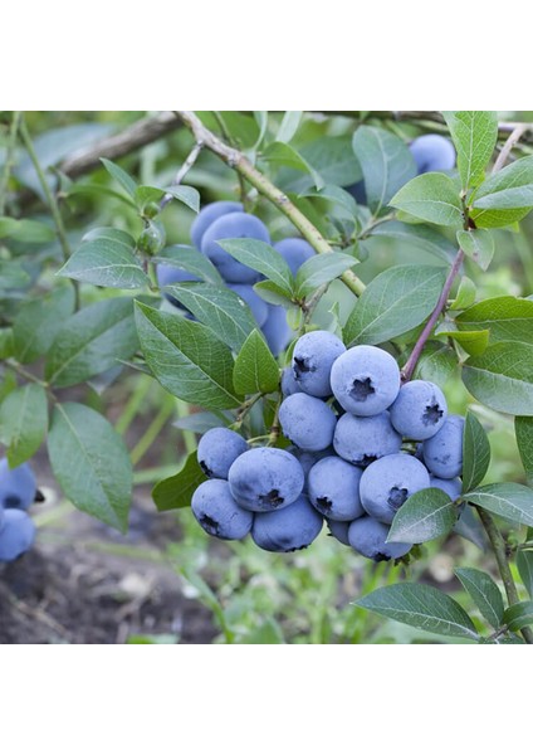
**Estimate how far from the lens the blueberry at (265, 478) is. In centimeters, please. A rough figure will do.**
29 centimeters.

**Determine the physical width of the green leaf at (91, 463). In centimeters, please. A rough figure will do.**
2 centimeters.

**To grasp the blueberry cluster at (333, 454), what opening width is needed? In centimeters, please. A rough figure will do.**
6 centimeters.

